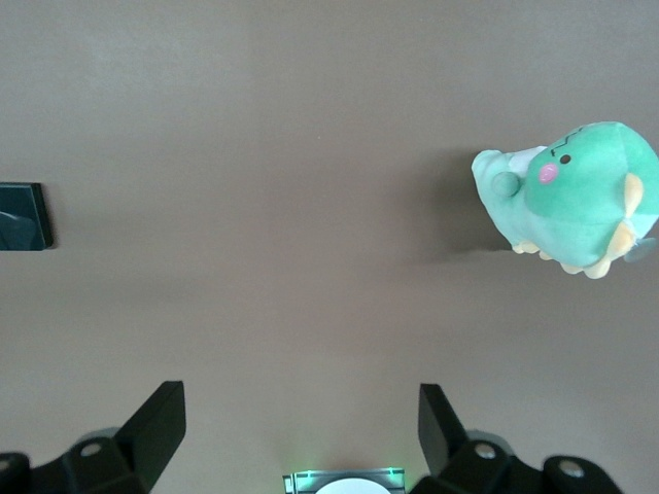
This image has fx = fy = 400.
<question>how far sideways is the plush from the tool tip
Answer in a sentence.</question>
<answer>Lining my fingers up with the plush takes a sideways move of 0.211 meters to the right.</answer>
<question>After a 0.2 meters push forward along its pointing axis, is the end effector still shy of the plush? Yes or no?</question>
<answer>No.</answer>
